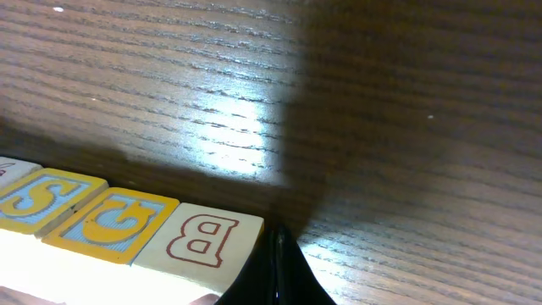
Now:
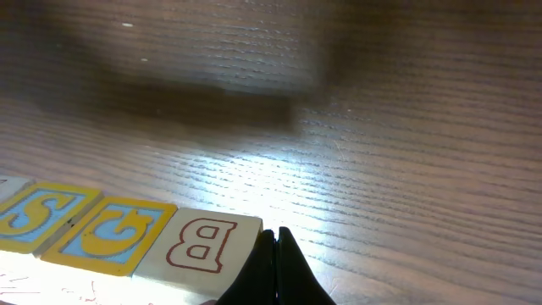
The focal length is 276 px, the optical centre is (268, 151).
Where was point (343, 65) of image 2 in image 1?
[435, 23]
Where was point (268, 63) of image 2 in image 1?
[278, 18]
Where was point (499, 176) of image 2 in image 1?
out of view
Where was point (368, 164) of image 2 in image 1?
[452, 212]
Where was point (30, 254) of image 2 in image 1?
moved
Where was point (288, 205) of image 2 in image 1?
hidden
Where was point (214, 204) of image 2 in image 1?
hidden
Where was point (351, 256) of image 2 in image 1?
out of view
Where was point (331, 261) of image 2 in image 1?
out of view
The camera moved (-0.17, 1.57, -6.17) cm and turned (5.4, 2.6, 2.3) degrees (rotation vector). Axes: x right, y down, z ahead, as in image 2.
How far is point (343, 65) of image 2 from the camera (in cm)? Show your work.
In image 1: (435, 23)
Lens distortion: small
Without the rotation = (435, 23) rotated by (-5.4, -2.6, -2.3) degrees = (408, 50)
Parallax in x = 408 - 343 = 65 px
Pixels from centre = 408 - 268 = 140 px
Depth = (focal length × move right - pixels from centre × move ahead) / parallax = (276 × (-0.17) - 140 × (-6.17)) / 65 = (-46.92 - (-863.8)) / 65 = 816.88 / 65 = 12.6 cm
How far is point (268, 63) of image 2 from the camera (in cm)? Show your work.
In image 1: (278, 18)
Lens distortion: small
Without the rotation = (278, 18) rotated by (-5.4, -2.6, -2.3) degrees = (261, 49)
Parallax in y = 49 - 63 = -14 px
Pixels from centre = 49 - 151 = -102 px
Depth = (focal length × move down - pixels from centre × move ahead) / parallax = (276 × 1.57 - (-102) × (-6.17)) / (-14) = (433.32 - 629.34) / (-14) = -196.02 / (-14) = 14.0 cm
